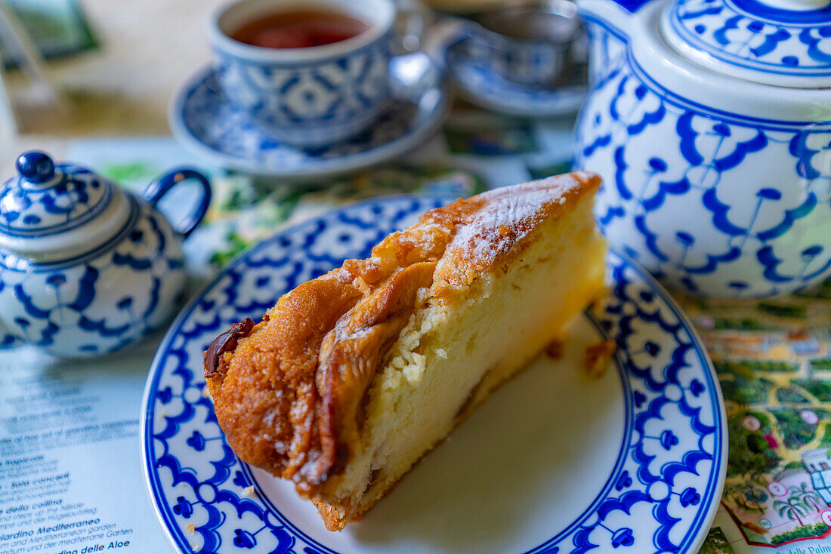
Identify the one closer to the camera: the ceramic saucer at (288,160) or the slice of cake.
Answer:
The slice of cake
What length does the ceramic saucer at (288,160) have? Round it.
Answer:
0.12 metres
